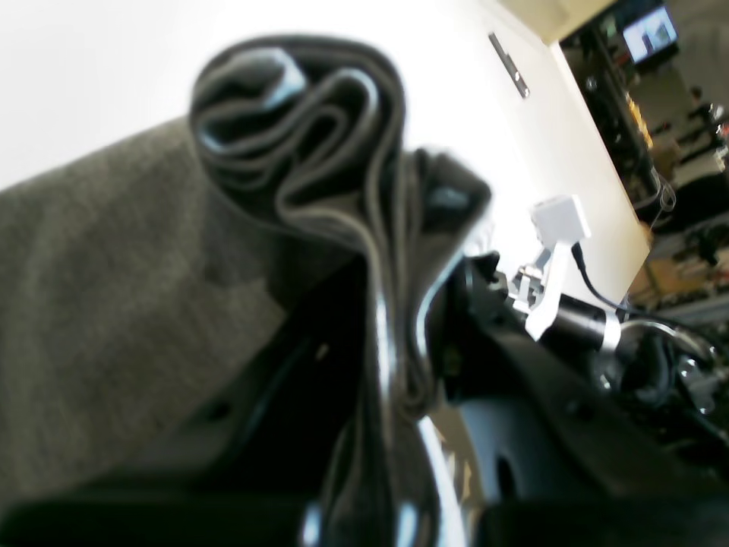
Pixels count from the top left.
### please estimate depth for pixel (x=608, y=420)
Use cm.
Approx. 5.9 cm.

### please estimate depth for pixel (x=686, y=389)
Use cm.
Approx. 23.3 cm.

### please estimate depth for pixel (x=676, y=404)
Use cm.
Approx. 23.4 cm.

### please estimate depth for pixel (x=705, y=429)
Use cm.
Approx. 22.6 cm.

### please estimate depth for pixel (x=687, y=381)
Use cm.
Approx. 23.2 cm.

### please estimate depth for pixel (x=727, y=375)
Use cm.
Approx. 22.8 cm.

